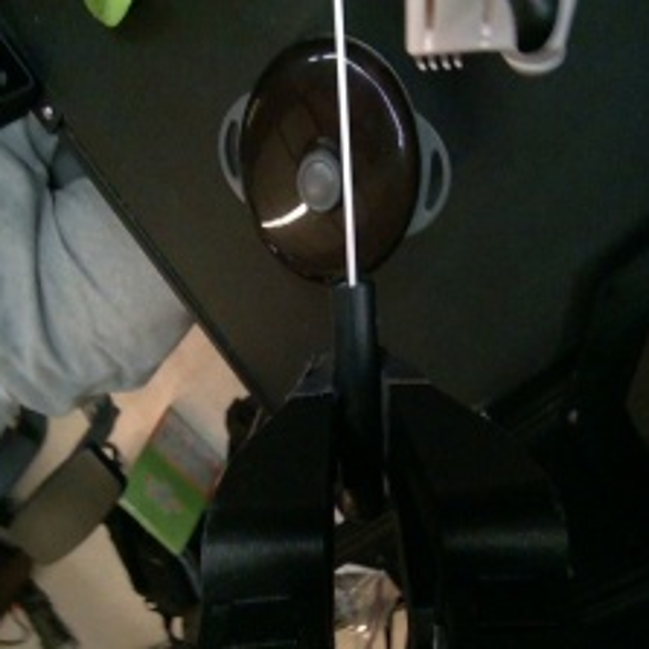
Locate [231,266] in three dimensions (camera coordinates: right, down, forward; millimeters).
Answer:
(-79, -37, 390)

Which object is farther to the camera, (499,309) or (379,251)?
(499,309)

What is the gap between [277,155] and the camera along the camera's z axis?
10.98 inches

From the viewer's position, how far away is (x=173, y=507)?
52.95 inches

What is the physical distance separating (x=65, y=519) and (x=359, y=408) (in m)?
0.737

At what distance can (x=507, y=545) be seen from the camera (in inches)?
2.82

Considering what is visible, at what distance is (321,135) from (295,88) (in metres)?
0.025

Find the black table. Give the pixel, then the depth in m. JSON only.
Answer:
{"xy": [542, 245], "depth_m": 0.330}

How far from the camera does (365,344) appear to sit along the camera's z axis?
11.7cm

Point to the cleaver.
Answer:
(344,126)

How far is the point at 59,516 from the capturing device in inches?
27.57

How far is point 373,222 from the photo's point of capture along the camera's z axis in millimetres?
283

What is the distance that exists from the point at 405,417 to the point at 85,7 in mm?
363

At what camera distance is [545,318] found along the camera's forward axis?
34.9 cm

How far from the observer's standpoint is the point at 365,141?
266 mm

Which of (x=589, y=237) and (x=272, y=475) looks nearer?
(x=272, y=475)

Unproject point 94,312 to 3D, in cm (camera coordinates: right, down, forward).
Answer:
(-30.4, -1.2, 60.7)

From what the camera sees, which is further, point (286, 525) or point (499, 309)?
point (499, 309)

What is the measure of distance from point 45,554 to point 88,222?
17.01 inches

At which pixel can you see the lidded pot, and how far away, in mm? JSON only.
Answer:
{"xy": [327, 176], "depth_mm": 260}
